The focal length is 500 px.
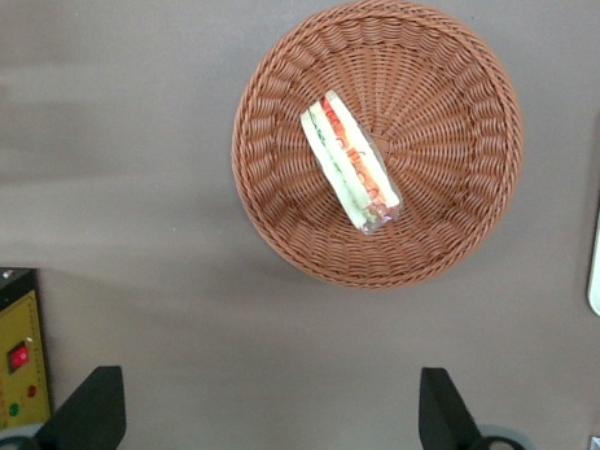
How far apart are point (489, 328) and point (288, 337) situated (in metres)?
0.247

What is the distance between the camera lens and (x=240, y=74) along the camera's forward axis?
1.807ft

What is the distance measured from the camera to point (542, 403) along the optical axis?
0.634 meters

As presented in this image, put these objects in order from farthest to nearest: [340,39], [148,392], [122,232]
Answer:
[148,392] → [122,232] → [340,39]

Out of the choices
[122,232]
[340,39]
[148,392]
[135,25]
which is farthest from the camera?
[148,392]

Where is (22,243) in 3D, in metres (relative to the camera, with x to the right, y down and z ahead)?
(-0.334, 0.022, 0.612)

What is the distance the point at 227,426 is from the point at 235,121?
39.1 centimetres

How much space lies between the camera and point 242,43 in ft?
1.779

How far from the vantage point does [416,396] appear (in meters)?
0.639

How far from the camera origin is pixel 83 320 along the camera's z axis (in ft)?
2.079

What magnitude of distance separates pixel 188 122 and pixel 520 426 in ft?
1.836

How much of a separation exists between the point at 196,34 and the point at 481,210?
36.0 centimetres

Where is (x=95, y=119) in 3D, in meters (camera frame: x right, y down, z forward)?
(-0.231, -0.119, 0.570)

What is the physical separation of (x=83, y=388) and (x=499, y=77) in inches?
18.49

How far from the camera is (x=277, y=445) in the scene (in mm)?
666

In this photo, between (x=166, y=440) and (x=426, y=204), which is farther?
(x=166, y=440)

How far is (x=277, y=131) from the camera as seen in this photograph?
1.812ft

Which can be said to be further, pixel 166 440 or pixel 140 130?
pixel 166 440

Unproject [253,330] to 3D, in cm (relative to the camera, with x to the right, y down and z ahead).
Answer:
(-5.7, 13.0, 62.7)

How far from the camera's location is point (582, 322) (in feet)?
1.981

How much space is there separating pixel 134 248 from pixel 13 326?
5.98 inches

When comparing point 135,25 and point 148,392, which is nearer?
point 135,25

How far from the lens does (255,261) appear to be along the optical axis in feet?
1.983
